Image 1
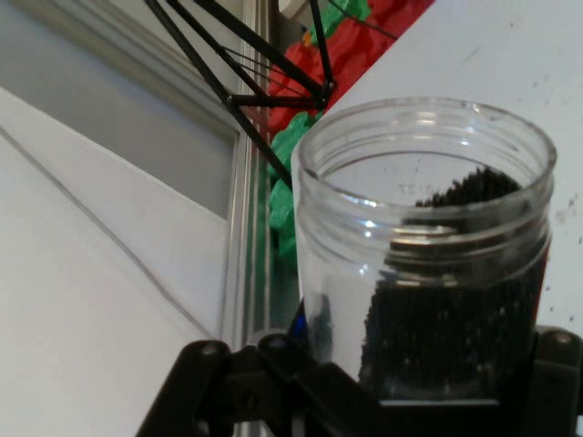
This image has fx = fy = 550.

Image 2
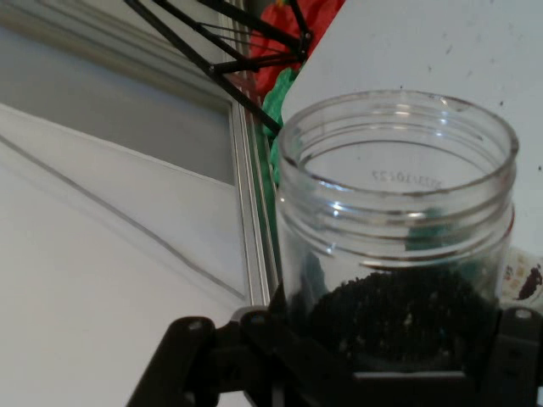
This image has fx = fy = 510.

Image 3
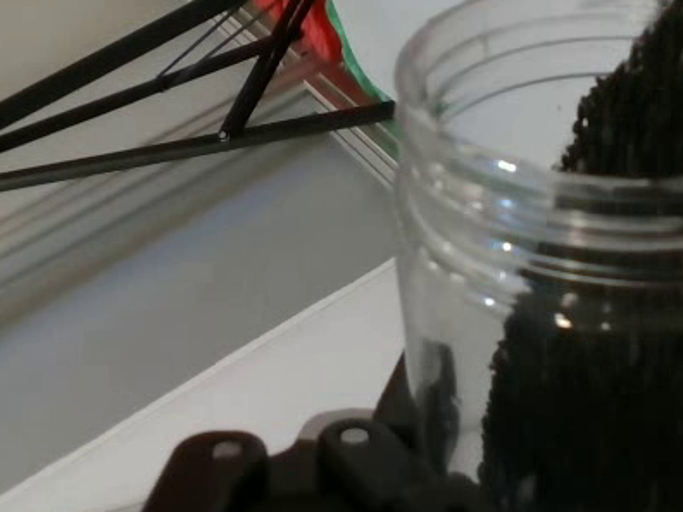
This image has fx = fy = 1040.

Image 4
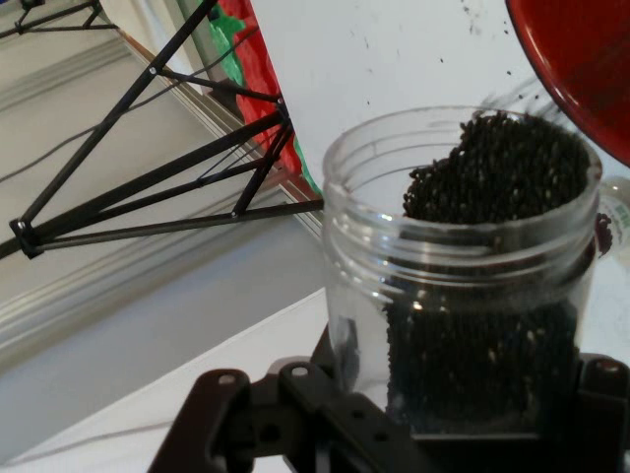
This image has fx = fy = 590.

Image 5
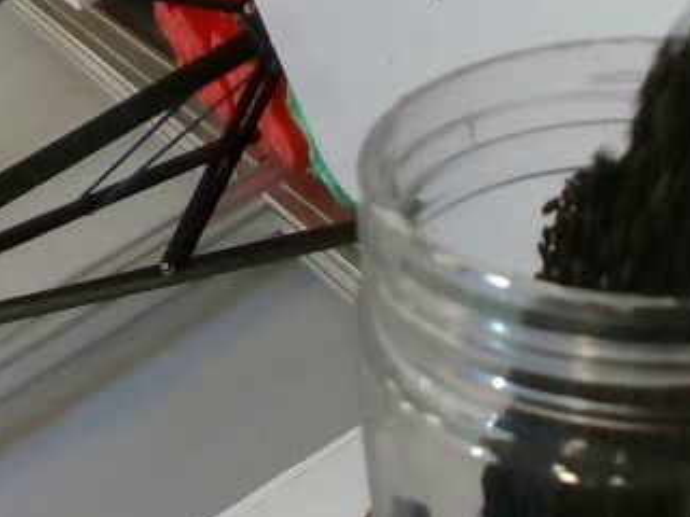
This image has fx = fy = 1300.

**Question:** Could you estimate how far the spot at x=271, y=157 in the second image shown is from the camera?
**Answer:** Its depth is about 94.0 centimetres.

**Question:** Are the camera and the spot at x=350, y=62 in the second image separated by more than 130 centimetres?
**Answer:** nope

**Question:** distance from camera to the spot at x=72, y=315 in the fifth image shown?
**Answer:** 112.5 centimetres, roughly.

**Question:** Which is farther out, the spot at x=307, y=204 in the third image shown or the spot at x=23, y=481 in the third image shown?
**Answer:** The farther one is the spot at x=307, y=204 in the third image shown.

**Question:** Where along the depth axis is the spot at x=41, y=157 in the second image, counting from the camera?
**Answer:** Approximately 77.4 centimetres.

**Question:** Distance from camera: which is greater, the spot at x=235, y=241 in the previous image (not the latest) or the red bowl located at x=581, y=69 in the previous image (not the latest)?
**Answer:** Looks like the spot at x=235, y=241 in the previous image (not the latest).

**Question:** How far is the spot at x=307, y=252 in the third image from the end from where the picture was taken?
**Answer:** Roughly 102.6 centimetres from the viewpoint.

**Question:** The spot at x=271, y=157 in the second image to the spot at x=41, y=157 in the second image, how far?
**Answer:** Estimated: 38.1 centimetres.

